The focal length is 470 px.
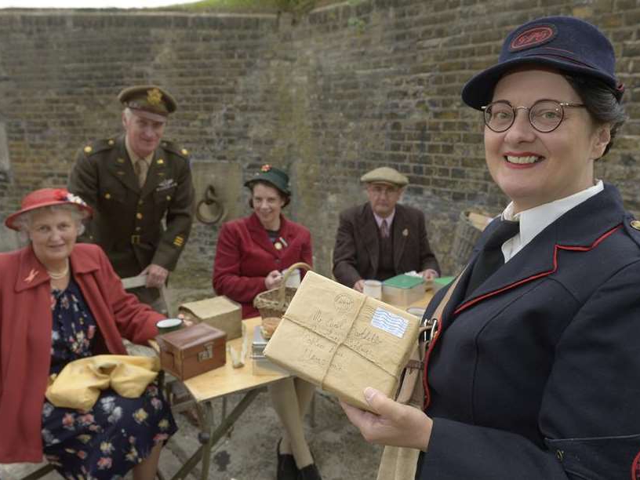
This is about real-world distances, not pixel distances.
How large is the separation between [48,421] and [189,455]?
116 centimetres

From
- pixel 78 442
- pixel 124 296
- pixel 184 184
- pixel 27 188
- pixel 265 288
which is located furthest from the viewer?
pixel 27 188

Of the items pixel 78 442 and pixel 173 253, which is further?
pixel 173 253

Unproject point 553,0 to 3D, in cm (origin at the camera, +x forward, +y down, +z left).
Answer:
(421, -213, -208)

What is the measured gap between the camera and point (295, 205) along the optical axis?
290 inches

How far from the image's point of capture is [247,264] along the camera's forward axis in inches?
139

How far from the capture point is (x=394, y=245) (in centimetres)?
401

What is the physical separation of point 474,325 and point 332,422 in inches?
111

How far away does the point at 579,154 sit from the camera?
110cm

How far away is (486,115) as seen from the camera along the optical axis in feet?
4.12

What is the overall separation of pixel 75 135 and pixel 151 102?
15.8ft

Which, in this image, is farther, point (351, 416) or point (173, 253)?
point (173, 253)

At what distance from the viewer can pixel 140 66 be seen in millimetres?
7120

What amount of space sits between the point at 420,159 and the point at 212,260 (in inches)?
153

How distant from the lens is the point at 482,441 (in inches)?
40.5

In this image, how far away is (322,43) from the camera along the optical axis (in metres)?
6.39

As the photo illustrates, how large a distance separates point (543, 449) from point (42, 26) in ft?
28.6

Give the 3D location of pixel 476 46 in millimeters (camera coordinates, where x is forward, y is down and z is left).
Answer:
(4787, -1956, -1582)

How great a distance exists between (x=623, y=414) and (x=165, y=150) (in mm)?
3861

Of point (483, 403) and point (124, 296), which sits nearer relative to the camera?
point (483, 403)

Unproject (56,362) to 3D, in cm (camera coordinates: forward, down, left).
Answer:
(254, 66, 142)

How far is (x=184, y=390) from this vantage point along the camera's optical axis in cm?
299

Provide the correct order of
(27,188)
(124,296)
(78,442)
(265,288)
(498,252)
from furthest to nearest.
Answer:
(27,188) > (265,288) > (124,296) > (78,442) > (498,252)
